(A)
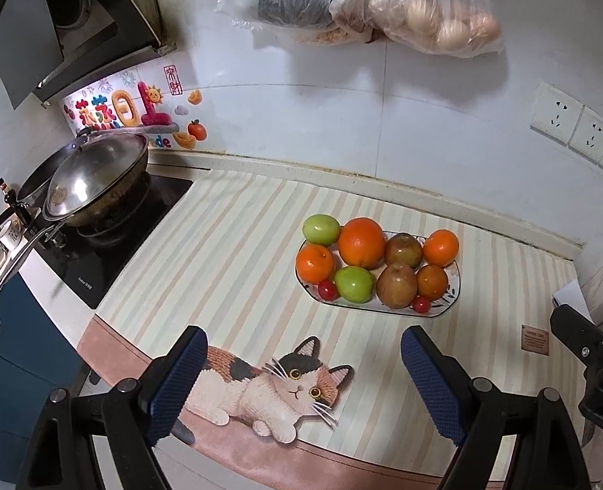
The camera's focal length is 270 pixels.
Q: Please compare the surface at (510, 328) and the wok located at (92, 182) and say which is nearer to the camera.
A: the surface at (510, 328)
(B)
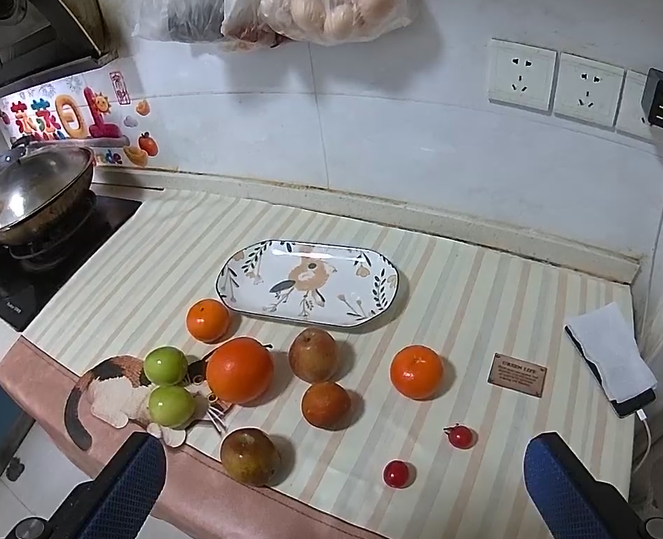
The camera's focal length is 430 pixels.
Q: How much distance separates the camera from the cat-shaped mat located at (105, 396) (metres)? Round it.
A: 0.56m
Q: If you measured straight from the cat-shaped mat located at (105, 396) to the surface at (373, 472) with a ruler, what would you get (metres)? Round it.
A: 0.40m
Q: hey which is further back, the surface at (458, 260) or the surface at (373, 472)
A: the surface at (458, 260)
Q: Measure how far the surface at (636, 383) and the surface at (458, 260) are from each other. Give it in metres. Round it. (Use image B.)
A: 0.34m
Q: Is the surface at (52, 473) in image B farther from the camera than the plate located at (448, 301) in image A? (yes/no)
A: yes
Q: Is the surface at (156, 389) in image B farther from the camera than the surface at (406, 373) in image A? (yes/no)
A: yes
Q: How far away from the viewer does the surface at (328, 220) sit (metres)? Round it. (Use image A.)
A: 0.44m
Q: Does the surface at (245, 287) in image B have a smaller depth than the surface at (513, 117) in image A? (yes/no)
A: no
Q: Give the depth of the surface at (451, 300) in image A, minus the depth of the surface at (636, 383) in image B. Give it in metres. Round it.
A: -0.08m
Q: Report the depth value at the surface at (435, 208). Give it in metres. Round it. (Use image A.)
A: 0.52m
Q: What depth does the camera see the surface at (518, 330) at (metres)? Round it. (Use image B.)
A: 0.57m
